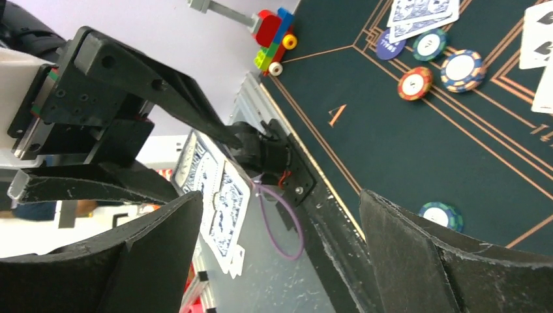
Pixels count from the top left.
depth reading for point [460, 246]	7.5 centimeters
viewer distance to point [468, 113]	31.7 centimeters
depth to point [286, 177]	55.8 centimeters
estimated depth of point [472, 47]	32.1 centimeters
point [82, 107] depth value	17.7 centimeters
